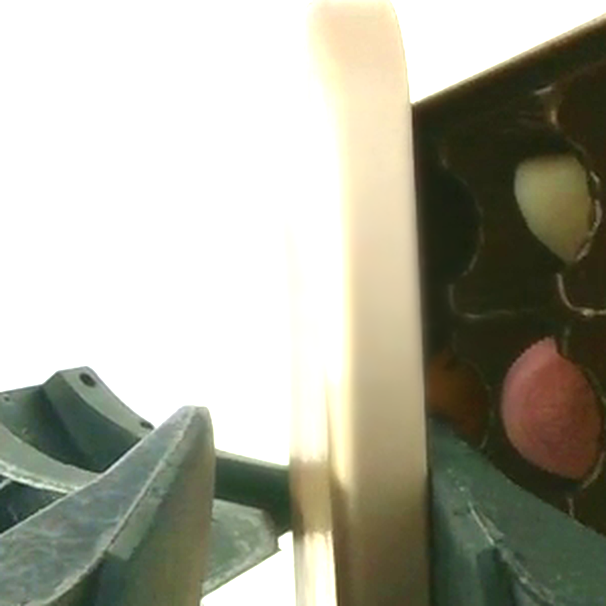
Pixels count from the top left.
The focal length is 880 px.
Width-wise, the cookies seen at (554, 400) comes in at 1.1 inches.
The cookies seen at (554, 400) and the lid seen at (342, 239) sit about 3.5 inches from each other.
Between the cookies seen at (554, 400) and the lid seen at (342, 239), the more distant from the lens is the cookies.
